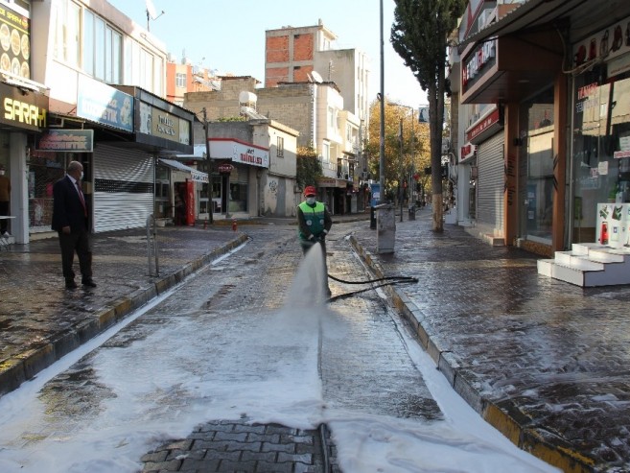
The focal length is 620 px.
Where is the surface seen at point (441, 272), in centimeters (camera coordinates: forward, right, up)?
(1137, 231, -66)

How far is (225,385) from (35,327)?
2.70 m

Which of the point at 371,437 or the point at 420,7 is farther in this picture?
the point at 420,7

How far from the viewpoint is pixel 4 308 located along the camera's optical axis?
7.50 metres

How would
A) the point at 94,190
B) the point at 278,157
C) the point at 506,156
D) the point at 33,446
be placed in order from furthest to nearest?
the point at 278,157, the point at 94,190, the point at 506,156, the point at 33,446

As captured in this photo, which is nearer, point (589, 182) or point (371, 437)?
point (371, 437)

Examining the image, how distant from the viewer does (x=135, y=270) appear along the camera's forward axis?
1138cm

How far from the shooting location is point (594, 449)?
3.55 m

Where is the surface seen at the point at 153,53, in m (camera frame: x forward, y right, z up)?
(24.56, -6.33, 7.20)

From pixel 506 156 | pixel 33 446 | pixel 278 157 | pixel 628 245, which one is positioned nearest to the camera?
pixel 33 446

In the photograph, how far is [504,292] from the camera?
9033 millimetres

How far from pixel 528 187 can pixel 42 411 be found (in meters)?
13.7

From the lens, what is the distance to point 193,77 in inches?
3072

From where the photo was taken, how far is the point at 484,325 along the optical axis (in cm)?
689

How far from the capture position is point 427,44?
71.2 feet

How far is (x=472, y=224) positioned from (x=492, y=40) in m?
15.3

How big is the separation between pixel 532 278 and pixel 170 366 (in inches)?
270

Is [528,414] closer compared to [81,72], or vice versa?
[528,414]

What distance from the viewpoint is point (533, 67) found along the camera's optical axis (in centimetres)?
1240

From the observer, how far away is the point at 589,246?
33.5 ft

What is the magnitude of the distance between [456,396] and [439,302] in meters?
3.44

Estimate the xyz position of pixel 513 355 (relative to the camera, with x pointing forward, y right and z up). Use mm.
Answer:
(5636, 1793, -1074)

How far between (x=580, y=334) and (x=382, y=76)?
2493 cm
